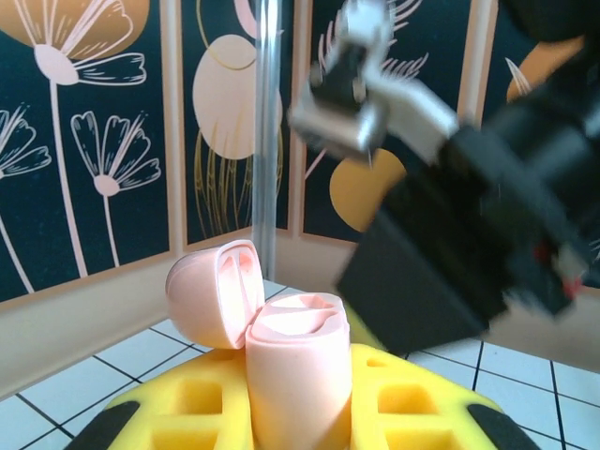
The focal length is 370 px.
* **camera range to the open pink case at x=299, y=366:** 2.5 in
* **camera proximity the spot at x=519, y=149 vs the spot at x=499, y=369:** The spot at x=519, y=149
* **the spot at x=368, y=28 z-depth:** 5.7 in
* **depth of the spot at x=483, y=50:** 24.6 in
* **sensor-to-spot at x=157, y=18 distance:** 23.4 in
* **range to the spot at x=478, y=308:** 5.2 in
* **the spot at x=573, y=123 depth value:** 5.1 in
